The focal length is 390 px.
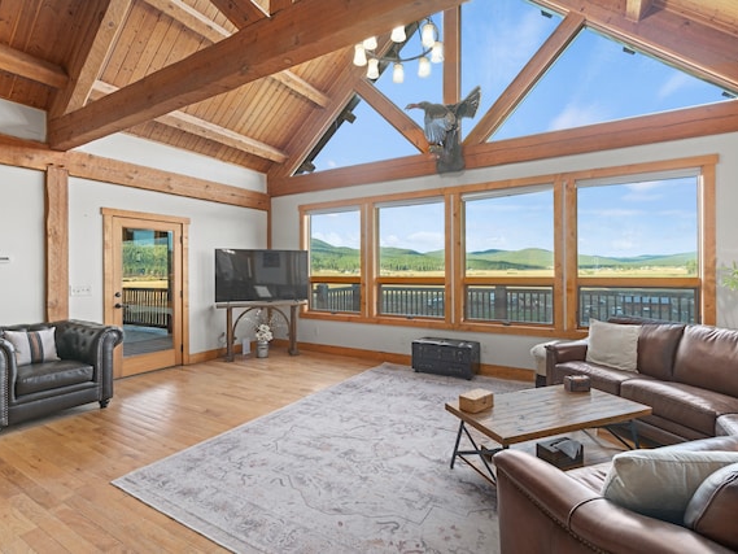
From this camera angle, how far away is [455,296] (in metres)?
5.38

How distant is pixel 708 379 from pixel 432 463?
2256 mm

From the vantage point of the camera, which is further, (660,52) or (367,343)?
(367,343)

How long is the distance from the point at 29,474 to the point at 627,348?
475 centimetres

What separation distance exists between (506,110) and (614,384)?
3.52 metres

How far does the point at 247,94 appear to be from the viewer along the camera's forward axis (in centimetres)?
570

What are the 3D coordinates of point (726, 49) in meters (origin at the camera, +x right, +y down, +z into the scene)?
(3.52, -2.23, 3.79)

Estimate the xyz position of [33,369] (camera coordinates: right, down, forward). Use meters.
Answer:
(-2.98, 0.82, 3.48)

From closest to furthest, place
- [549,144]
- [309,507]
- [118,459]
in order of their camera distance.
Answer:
1. [309,507]
2. [118,459]
3. [549,144]

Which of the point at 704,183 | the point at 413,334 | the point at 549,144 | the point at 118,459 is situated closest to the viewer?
the point at 118,459

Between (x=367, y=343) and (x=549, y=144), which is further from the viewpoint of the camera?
(x=367, y=343)

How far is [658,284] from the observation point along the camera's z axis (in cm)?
425

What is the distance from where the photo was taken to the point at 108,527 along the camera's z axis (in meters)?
2.07

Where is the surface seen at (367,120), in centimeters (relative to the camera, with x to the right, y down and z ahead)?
(-2, -246, 611)

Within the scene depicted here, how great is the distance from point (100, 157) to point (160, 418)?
332 cm

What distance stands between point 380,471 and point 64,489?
1968 mm

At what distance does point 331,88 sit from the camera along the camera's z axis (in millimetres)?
6264

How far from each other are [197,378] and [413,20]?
15.1 feet

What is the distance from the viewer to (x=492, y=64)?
5107 millimetres

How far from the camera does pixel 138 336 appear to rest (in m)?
5.24

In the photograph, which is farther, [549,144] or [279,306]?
[279,306]

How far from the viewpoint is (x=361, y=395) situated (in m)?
4.25

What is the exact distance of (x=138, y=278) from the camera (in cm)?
523
